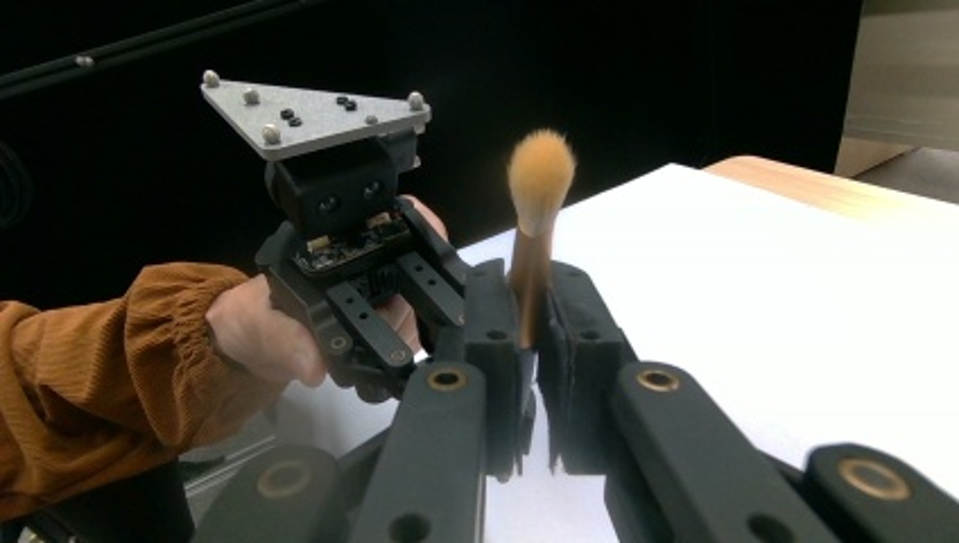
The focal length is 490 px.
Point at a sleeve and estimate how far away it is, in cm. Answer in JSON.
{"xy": [121, 390], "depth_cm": 27.1}
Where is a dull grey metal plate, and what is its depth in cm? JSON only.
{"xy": [333, 123], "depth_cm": 17.5}
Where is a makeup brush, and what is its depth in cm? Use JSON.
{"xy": [541, 170], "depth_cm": 8.0}
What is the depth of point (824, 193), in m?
0.49
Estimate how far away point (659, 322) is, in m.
0.37
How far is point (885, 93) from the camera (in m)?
1.32
